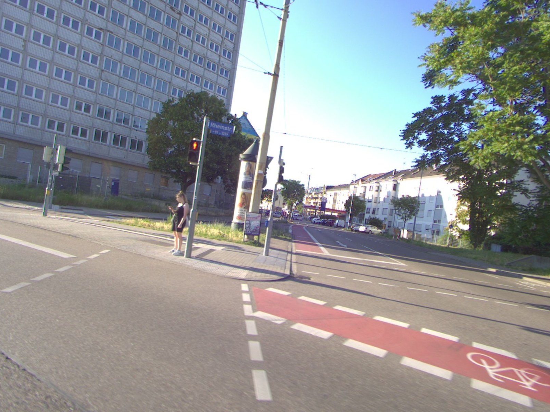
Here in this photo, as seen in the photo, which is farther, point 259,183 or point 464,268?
point 464,268

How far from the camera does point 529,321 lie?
6.48 meters

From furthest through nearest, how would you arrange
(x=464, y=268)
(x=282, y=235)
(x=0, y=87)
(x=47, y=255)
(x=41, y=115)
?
(x=41, y=115)
(x=0, y=87)
(x=282, y=235)
(x=464, y=268)
(x=47, y=255)

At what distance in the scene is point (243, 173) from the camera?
64.7 ft

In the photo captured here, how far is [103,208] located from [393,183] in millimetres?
65612

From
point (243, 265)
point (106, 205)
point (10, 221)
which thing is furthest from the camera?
point (106, 205)

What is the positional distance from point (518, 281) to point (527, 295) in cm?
396

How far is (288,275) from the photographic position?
800 cm

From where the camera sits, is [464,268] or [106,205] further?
[106,205]

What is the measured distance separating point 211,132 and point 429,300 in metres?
6.47

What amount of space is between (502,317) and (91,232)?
11080mm

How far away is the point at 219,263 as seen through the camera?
8.38 metres

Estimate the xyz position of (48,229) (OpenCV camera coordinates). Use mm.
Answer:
(-6806, 696, 10302)

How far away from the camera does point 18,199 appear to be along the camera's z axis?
2247 centimetres

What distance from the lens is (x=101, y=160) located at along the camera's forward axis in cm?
4062

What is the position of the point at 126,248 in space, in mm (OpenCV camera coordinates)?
(-3888, 1083, 8938)

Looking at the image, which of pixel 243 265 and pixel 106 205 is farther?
pixel 106 205

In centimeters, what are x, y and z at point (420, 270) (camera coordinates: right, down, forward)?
(562, 239, 1293)

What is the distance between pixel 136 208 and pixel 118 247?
19759mm

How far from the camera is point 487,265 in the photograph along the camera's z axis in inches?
731

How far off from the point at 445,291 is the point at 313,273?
3472 mm

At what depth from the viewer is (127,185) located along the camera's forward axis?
42949 millimetres

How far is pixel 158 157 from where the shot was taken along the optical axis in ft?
111
